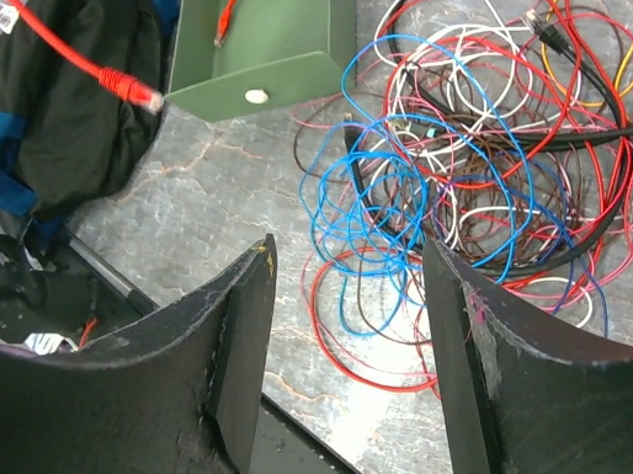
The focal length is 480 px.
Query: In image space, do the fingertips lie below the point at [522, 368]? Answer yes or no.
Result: No.
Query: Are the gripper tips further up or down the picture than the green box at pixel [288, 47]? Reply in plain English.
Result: The gripper tips are further down in the picture.
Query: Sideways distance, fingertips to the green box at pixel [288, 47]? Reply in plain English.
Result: In the left-right direction, the green box at pixel [288, 47] is displaced from the claw by 6.7 cm left.
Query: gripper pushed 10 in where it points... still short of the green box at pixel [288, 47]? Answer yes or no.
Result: Yes.
